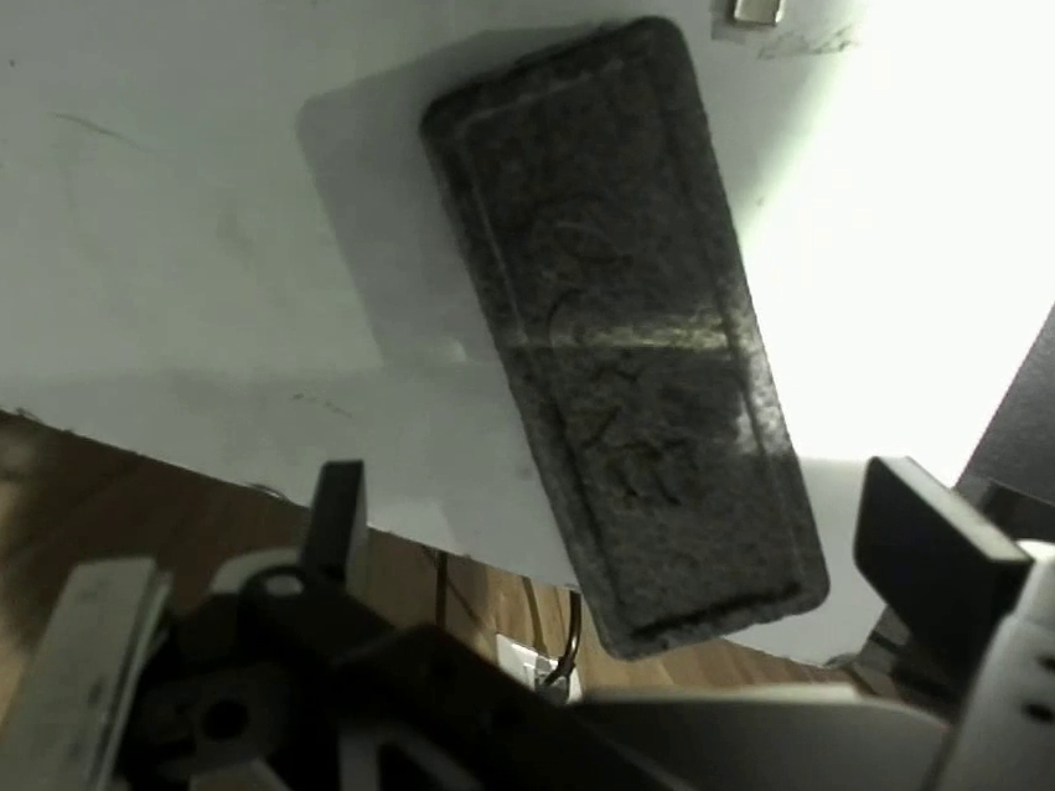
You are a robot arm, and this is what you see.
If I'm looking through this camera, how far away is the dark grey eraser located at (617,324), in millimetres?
197 mm
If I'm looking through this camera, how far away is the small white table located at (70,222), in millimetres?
209 mm
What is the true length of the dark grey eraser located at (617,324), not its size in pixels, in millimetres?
135 mm
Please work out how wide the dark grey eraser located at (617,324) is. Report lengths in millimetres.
55 mm
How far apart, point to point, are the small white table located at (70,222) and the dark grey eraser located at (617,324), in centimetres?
12.7 cm
